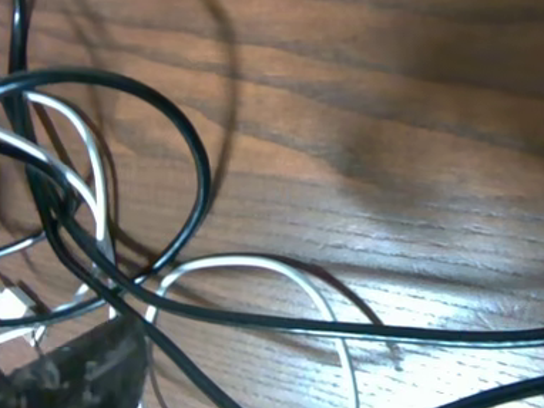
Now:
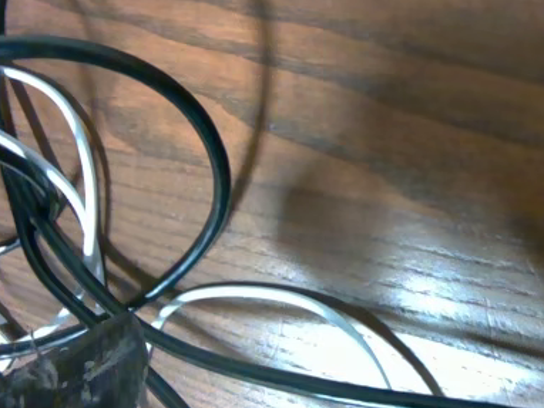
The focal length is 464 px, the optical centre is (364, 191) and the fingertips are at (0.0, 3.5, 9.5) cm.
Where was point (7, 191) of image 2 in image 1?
[33, 194]
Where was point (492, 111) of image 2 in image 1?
[403, 105]
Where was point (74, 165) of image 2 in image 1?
[87, 169]
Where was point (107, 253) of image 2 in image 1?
[117, 238]
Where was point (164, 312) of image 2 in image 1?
[164, 282]
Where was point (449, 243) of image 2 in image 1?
[379, 210]
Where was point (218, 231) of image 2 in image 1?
[203, 214]
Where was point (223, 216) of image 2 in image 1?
[206, 202]
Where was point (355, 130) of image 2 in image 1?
[303, 125]
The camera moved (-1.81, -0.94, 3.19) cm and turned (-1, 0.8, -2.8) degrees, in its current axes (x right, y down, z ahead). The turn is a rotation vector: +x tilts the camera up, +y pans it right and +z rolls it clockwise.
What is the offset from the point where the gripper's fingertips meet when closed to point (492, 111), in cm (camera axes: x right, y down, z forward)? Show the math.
Match in image 1: (403, 105)
Lens distortion: small
With the camera's turn undone = (403, 105) rotated by (1, -0.8, 2.8) degrees = (401, 99)
Disparity in x = 401 - 492 = -91 px
Pixels from centre = 401 - 364 = 37 px
Depth = (focal length × move right - pixels from centre × move ahead) / disparity = (464 × (-1.81) - 37 × 3.19) / (-91) = (-839.84 - 118.03) / (-91) = -957.87 / (-91) = 10.5 cm
Right of the camera = (x - centre x) × depth / focal length = (492 - 364) × 10.5 / 464 = 2.9 cm
Down from the camera = (y - centre y) × depth / focal length = (111 - 191) × 10.5 / 464 = -1.8 cm
From the fingertips = (right, down, depth) - fingertips = (2.9, -1.8, 10.5) - (0.0, 3.5, 9.5) = (2.9, -5.3, 1.0) cm
Between the fingers? no
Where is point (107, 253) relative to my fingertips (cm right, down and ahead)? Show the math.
Match in image 1: (117, 238)
Lens distortion: small
With the camera's turn undone = (117, 238) rotated by (1, -0.8, 2.8) degrees = (107, 218)
Disparity in y = 218 - 253 = -35 px
Pixels from centre = 218 - 191 = 27 px
Depth = (focal length × move down - pixels from centre × move ahead) / disparity = (464 × (-0.94) - 27 × 3.19) / (-35) = (-436.16 - 86.13) / (-35) = -522.29 / (-35) = 14.9 cm
Right of the camera = (x - centre x) × depth / focal length = (107 - 364) × 14.9 / 464 = -8.3 cm
Down from the camera = (y - centre y) × depth / focal length = (253 - 191) × 14.9 / 464 = 2.0 cm
From the fingertips = (right, down, depth) - fingertips = (-8.3, 2.0, 14.9) - (0.0, 3.5, 9.5) = (-8.3, -1.5, 5.4) cm
Between the fingers? no
